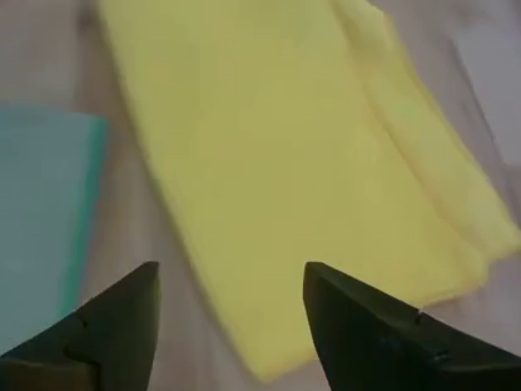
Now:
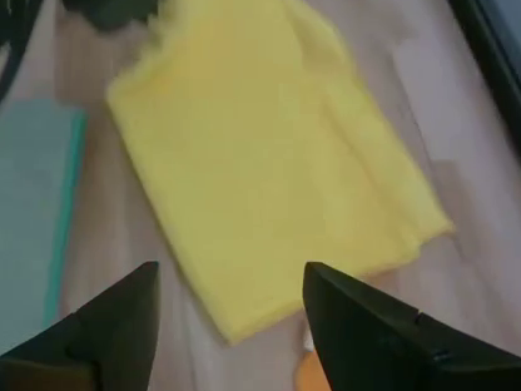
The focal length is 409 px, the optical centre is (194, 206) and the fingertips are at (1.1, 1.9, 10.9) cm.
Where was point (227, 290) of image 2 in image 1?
[255, 318]
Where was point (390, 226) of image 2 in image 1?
[448, 244]
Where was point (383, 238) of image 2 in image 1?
[440, 259]
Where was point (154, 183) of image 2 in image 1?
[167, 182]
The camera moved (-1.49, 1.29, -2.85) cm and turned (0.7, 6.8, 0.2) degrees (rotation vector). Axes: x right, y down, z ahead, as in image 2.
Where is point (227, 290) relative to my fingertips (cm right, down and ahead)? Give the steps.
In image 1: (255, 318)
Lens distortion: small
With the camera's turn undone = (255, 318) rotated by (-0.7, -6.8, -0.2) degrees = (207, 322)
Shift in y = 322 - 290 = 32 px
Pixels from centre = 322 - 206 = 116 px
Depth = (focal length * move down - pixels from centre * move ahead) / shift = (409 * 1.29 - 116 * (-2.85)) / 32 = (527.61 - (-330.6)) / 32 = 858.21 / 32 = 26.8 cm
Right of the camera = (x - centre x) * depth / focal length = (227 - 194) * 26.8 / 409 = 2.2 cm
Down from the camera = (y - centre y) * depth / focal length = (290 - 206) * 26.8 / 409 = 5.5 cm
From the fingertips = (right, down, depth) - fingertips = (2.2, 5.5, 26.8) - (1.1, 1.9, 10.9) = (1.1, 3.6, 15.9) cm
If I closed now, would that point be between the fingertips? no
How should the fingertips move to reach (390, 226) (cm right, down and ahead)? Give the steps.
In image 1: (448, 244)
Lens distortion: small
With the camera's turn undone = (448, 244) rotated by (-0.7, -6.8, -0.2) degrees = (385, 246)
Shift in y = 246 - 226 = 20 px
Pixels from centre = 246 - 206 = 40 px
Depth = (focal length * move down - pixels from centre * move ahead) / shift = (409 * 1.29 - 40 * (-2.85)) / 20 = (527.61 - (-114)) / 20 = 641.61 / 20 = 32.1 cm
Right of the camera = (x - centre x) * depth / focal length = (390 - 194) * 32.1 / 409 = 15.4 cm
Down from the camera = (y - centre y) * depth / focal length = (226 - 206) * 32.1 / 409 = 1.6 cm
From the fingertips = (right, down, depth) - fingertips = (15.4, 1.6, 32.1) - (1.1, 1.9, 10.9) = (14.3, -0.3, 21.2) cm
If I closed now, would that point be between the fingertips? no
